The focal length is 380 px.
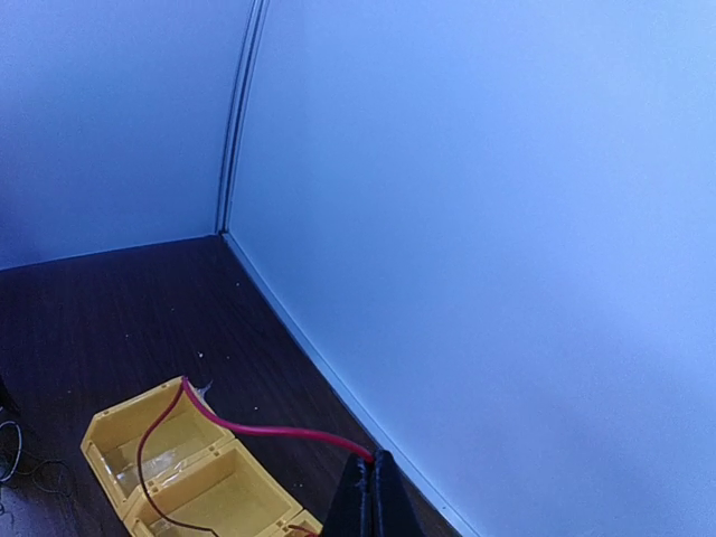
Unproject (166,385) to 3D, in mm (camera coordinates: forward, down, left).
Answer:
(438, 157, 260)

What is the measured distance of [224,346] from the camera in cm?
62.9

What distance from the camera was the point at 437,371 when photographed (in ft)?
1.599

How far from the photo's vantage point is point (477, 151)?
396mm

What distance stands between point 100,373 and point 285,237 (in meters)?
0.425

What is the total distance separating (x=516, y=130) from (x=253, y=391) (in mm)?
525

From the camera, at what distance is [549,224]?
34.6 cm

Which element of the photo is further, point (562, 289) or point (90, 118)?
point (90, 118)

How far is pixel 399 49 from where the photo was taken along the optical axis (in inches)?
17.58

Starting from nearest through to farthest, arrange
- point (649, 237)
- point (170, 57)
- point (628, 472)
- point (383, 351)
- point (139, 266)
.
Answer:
point (649, 237), point (628, 472), point (383, 351), point (170, 57), point (139, 266)

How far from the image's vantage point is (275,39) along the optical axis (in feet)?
2.180

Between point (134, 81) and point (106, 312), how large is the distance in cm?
46.5

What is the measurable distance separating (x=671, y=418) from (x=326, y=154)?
1.934ft

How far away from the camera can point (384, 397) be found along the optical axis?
0.576 meters

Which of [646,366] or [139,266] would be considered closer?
[646,366]

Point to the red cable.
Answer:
(281, 431)

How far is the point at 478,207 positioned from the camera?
1.338 ft

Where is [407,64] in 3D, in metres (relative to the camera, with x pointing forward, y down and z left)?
(0.442, -0.261, -0.057)
